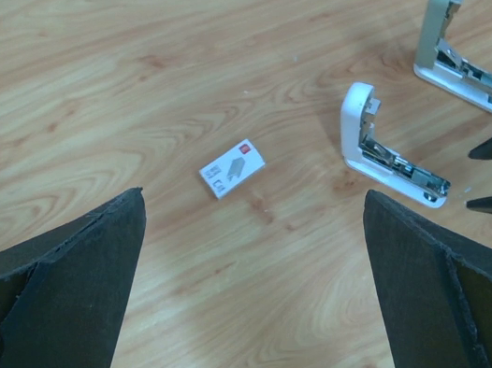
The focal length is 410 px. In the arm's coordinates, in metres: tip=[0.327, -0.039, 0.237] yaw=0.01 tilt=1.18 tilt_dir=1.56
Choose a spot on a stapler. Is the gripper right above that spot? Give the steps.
Stapler: at (369, 156)
Going straight down, the gripper lands at: (238, 240)
Offset right in the picture ≈ 0.117 m
Offset up in the picture ≈ 0.075 m
Picture right, in the arm's axes = (cos(yaw), sin(yaw)) = (cos(0.01), sin(0.01)) = (1.000, 0.010)
Picture up, in the arm's axes = (-sin(yaw), cos(yaw)) = (-0.010, 1.000)
Move = offset right · picture right + offset up · picture up = 0.117 · (1.000, 0.010) + 0.075 · (-0.010, 1.000) = (0.116, 0.076) m
Target = tip + move = (0.327, -0.039) + (0.116, 0.076) = (0.443, 0.037) m
Distance to move = √(0.116² + 0.076²) = 0.139 m
Lined up (within 0.02 m)? 0.139 ≥ 0.02, so no
